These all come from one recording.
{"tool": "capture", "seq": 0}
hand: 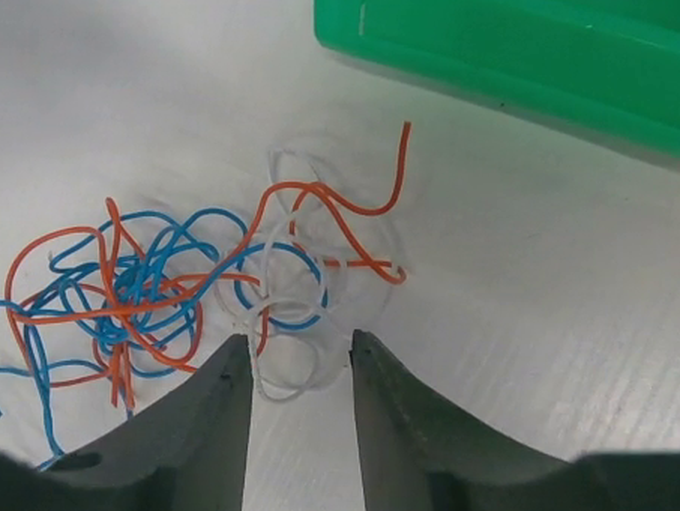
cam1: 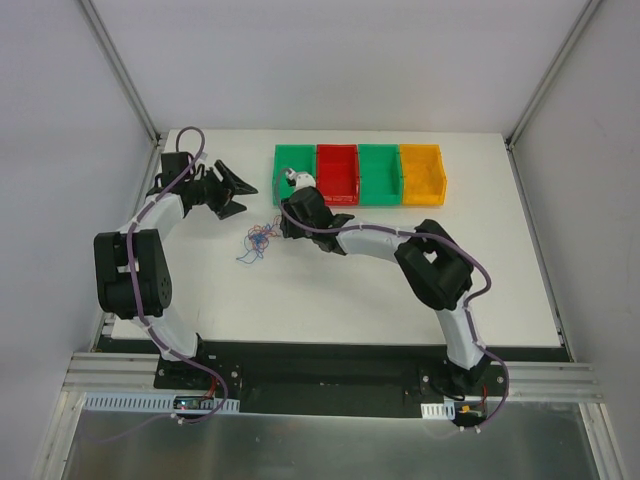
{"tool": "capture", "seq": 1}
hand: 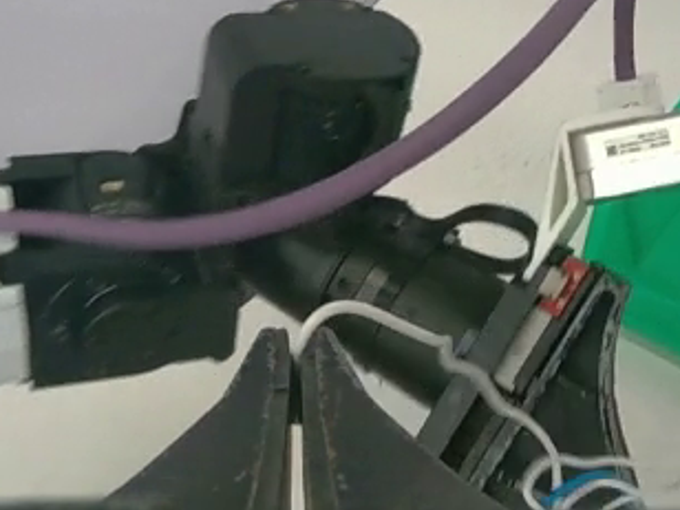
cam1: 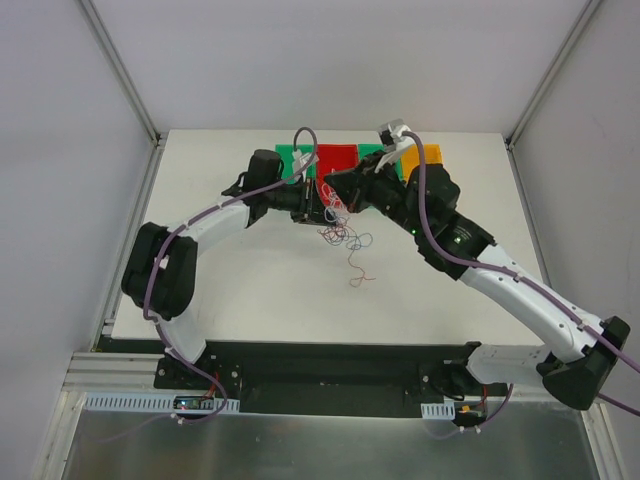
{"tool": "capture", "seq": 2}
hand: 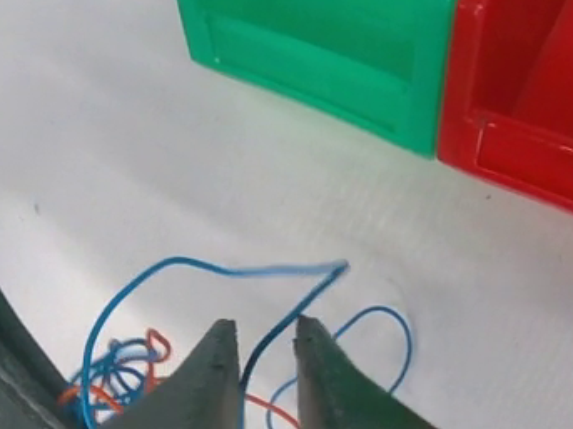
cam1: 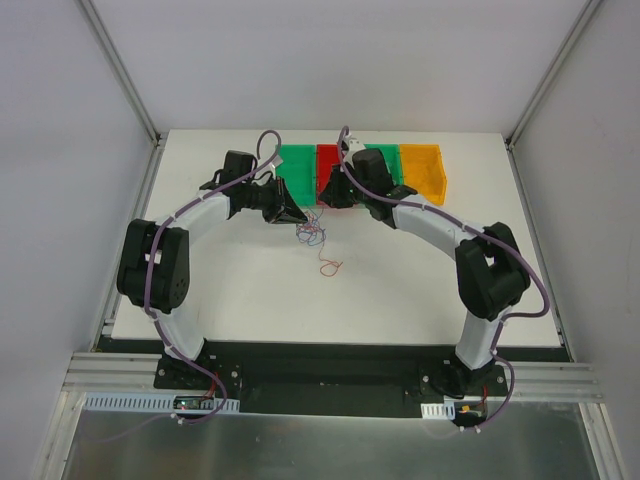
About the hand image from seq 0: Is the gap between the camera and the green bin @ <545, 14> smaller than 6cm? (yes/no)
no
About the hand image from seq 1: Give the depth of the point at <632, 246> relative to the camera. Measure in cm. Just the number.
55.5
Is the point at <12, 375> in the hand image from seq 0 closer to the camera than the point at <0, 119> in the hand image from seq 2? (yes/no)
yes
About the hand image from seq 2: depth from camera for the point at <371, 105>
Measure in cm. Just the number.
25.0
